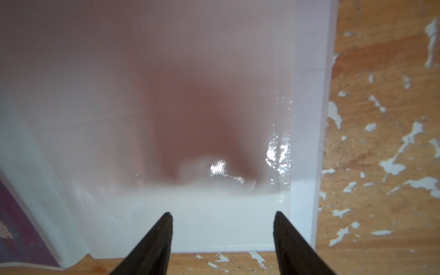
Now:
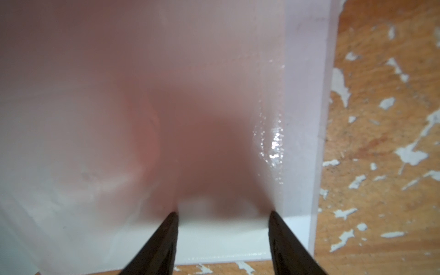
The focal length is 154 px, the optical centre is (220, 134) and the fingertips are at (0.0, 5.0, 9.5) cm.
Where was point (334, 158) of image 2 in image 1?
[331, 167]
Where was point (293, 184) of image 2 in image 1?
[299, 187]
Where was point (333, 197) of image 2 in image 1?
[331, 199]
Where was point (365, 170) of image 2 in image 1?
[356, 178]
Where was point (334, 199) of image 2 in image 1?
[332, 200]
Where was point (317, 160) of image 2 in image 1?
[317, 169]
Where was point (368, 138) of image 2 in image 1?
[357, 153]
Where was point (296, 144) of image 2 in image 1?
[301, 156]
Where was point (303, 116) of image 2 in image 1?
[306, 136]
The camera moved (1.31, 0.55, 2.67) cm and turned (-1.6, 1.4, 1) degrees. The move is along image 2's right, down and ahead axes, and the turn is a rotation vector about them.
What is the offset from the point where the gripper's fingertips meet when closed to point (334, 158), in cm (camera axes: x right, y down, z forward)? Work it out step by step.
Match in image 1: (331, 167)
Lens distortion: small
Without the rotation = (331, 167) rotated by (1.6, -1.4, -1) degrees = (325, 160)
Disparity in x = 325 - 334 = -9 px, too small to triangulate
Depth by eye ≈ 8.6 cm
Right of the camera = (x - centre x) × depth / focal length = (334 - 220) × 8.6 / 154 = 6.4 cm
Down from the camera = (y - centre y) × depth / focal length = (158 - 134) × 8.6 / 154 = 1.3 cm
Offset = (right, down, depth) - fingertips = (6.4, 1.3, 8.6) - (0.0, 5.0, 9.5) = (6.4, -3.7, -0.9) cm
Between the fingers? no
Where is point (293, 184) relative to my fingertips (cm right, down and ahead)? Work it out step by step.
Match in image 1: (299, 187)
Lens distortion: small
Without the rotation = (299, 187) rotated by (1.6, -1.4, -1) degrees = (294, 180)
Disparity in y = 180 - 184 = -4 px, too small to triangulate
Depth by eye ≈ 9.2 cm
Right of the camera ≈ 4.3 cm
Down from the camera ≈ 2.8 cm
Offset = (right, down, depth) - fingertips = (4.3, 2.8, 9.2) - (0.0, 5.0, 9.5) = (4.3, -2.2, -0.3) cm
Between the fingers? no
